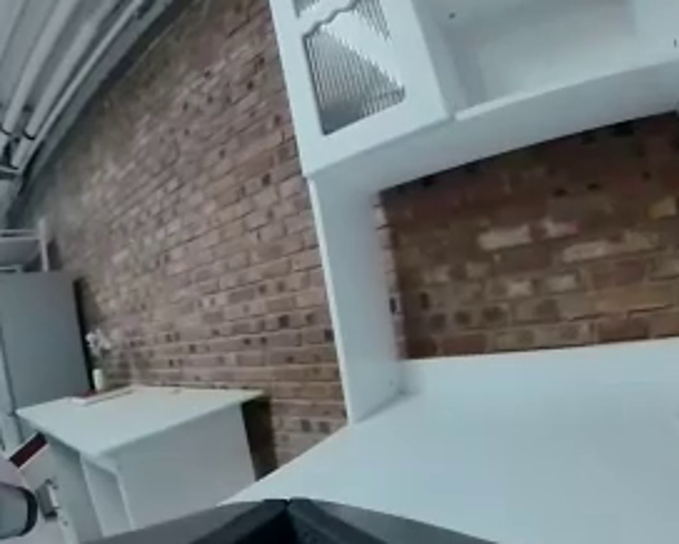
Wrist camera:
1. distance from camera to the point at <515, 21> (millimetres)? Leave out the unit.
732
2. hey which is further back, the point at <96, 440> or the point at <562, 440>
point at <96, 440>
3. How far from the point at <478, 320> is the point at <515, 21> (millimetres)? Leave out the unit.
685
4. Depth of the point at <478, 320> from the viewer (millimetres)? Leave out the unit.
877
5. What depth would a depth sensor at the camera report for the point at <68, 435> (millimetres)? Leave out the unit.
928
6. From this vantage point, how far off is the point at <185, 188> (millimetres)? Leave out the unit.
1431
